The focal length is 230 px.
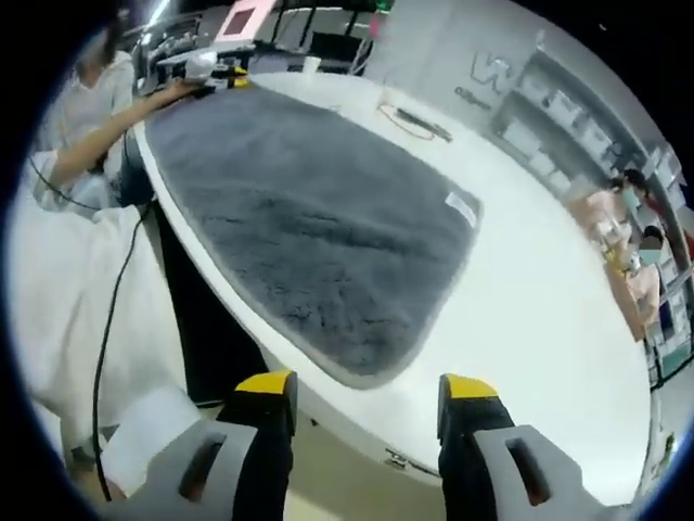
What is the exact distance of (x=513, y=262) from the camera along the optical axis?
0.257m

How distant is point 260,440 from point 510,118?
253.5 cm

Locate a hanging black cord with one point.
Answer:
[105, 338]

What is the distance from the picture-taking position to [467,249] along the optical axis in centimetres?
23.2

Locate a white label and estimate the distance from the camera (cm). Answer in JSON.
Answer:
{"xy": [464, 206], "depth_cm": 27.7}

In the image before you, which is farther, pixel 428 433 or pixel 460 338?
pixel 460 338

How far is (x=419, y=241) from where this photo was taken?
0.688 feet

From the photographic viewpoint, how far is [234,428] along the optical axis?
5.4 centimetres

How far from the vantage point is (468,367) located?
15.3 centimetres

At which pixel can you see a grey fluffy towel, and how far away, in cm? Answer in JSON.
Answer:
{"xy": [315, 228], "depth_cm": 18.1}

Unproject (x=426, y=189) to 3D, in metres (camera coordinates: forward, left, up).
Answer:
(0.273, -0.085, 0.105)

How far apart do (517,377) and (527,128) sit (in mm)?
2307

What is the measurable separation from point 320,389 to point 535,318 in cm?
24.6

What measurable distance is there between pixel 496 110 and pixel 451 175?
2.219 m

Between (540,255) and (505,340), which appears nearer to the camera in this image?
(505,340)

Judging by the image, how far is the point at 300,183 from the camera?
20.9 cm

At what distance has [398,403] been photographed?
0.125 meters

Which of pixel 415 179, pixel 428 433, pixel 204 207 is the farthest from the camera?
pixel 415 179

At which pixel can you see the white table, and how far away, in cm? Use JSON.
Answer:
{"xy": [542, 347], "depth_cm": 18.7}

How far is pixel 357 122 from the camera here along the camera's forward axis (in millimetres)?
373

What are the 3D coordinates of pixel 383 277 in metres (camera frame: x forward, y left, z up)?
(0.174, -0.017, -0.005)
